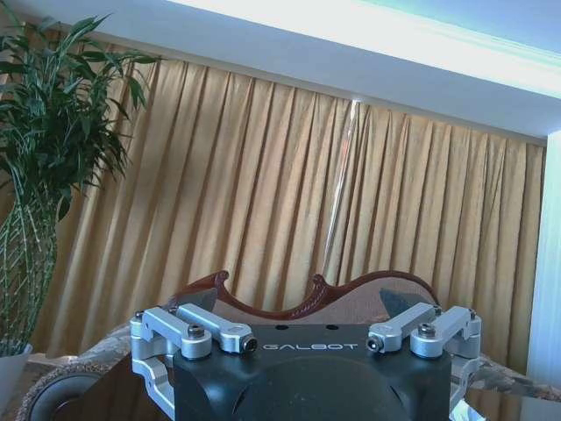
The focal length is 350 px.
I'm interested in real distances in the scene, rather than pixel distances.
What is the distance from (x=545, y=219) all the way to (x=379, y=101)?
1440mm

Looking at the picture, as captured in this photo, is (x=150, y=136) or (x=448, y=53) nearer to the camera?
(x=448, y=53)

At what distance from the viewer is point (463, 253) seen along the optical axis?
9.158 ft

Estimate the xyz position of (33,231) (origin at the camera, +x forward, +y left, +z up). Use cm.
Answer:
(172.5, 125.0, -8.3)

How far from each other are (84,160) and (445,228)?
2.581 meters

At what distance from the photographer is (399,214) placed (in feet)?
9.058

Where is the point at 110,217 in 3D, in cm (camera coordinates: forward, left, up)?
(246.2, 123.0, -1.7)

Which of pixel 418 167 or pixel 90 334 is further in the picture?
pixel 418 167

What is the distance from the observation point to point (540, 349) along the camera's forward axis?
2.223m

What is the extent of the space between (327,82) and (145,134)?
137.3 centimetres

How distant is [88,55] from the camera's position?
1930 mm

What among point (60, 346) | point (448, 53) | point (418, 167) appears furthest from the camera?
point (418, 167)

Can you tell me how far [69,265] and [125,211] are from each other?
523 mm

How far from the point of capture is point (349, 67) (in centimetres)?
216.6

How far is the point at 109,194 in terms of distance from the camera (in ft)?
8.132

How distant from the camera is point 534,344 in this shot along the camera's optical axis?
2247 millimetres

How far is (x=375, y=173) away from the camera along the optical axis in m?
2.755

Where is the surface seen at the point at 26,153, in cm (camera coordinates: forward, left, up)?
(168.2, 125.2, 30.2)

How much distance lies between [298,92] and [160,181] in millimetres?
1258

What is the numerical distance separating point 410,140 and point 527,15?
3.777 feet

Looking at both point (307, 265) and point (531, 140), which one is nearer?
point (307, 265)

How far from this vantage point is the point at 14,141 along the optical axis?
5.484 ft

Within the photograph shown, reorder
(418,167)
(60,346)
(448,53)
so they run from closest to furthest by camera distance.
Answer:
(448,53) < (60,346) < (418,167)
